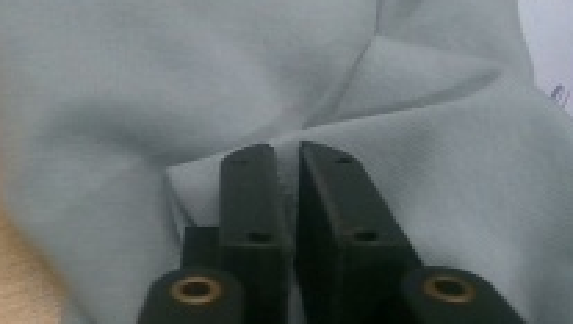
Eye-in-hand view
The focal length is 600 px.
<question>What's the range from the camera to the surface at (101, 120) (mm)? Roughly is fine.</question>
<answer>100</answer>
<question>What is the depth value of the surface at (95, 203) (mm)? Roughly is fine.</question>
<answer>98</answer>
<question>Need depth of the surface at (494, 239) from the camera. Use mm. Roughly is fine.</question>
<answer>102</answer>
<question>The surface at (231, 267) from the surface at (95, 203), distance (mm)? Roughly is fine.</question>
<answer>35</answer>
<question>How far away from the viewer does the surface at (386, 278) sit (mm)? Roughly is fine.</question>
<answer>75</answer>
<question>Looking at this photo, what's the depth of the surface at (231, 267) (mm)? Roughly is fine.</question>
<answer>75</answer>
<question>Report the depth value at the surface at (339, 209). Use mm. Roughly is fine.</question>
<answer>82</answer>
